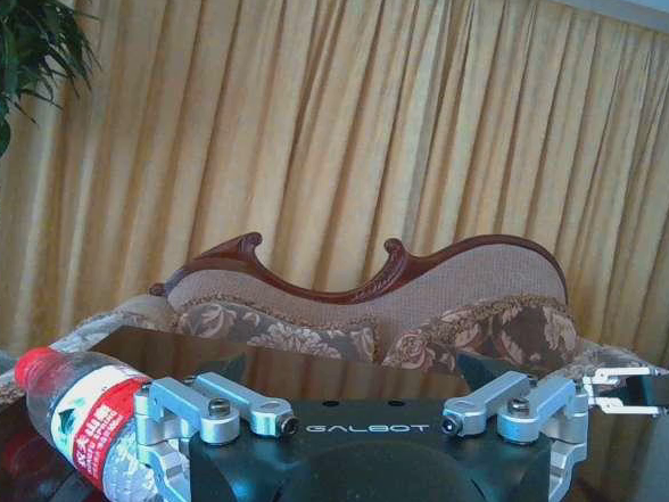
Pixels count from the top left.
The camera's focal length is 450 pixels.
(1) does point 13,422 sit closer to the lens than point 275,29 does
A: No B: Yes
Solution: B
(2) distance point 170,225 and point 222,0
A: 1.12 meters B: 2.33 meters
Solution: A
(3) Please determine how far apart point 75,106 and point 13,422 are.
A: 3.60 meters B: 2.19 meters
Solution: B
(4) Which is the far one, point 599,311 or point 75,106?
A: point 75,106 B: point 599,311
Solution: B
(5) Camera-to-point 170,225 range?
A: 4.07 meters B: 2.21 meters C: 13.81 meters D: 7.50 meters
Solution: B
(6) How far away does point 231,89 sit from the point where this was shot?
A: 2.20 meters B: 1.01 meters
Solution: A
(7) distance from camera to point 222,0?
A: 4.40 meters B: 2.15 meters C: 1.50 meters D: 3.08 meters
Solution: B
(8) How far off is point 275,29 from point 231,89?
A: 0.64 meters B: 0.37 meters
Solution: B
